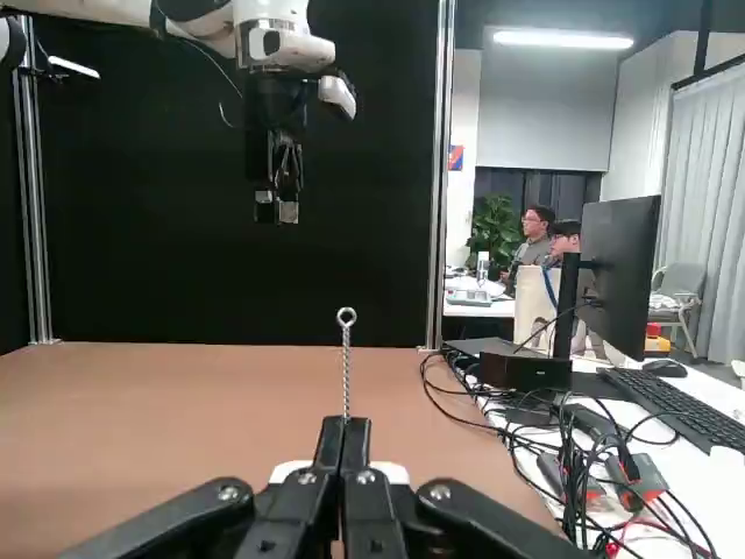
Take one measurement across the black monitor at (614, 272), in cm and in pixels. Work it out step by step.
True size ≈ 31.5 cm
Edges: (607, 341), (622, 199)
Apparent size = √((622 - 607)² + (341 - 199)²) = 143 px
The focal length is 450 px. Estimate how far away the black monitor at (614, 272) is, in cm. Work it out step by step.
Distance = focal length · true size / apparent size = 450 · 31.5 / 143 = 99.1 cm
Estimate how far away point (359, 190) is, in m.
1.290
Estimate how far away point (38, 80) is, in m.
1.220
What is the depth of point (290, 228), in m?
1.304
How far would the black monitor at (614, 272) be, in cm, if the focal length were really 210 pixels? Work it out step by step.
Distance = focal length · true size / apparent size = 210 · 31.5 / 143 = 46.3 cm
